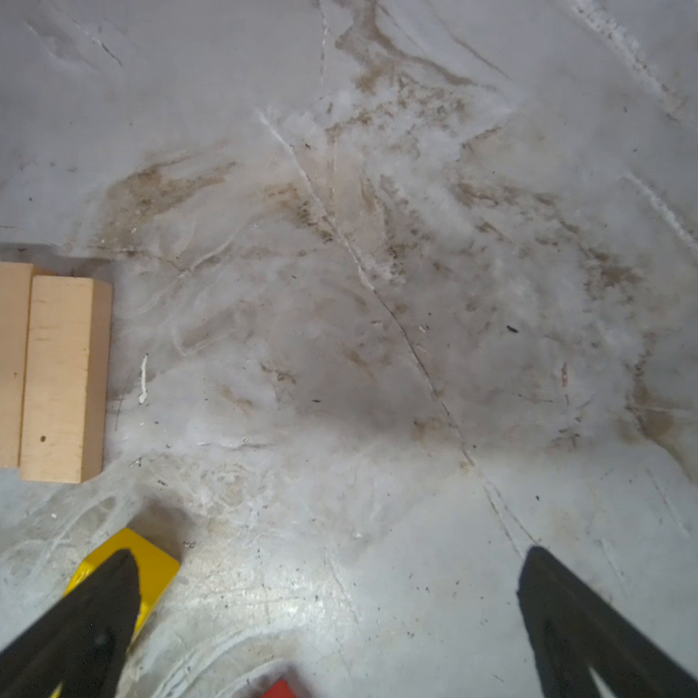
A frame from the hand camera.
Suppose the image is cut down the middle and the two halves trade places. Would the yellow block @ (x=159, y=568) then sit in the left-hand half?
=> No.
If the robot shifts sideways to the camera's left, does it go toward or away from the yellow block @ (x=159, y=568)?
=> Toward.
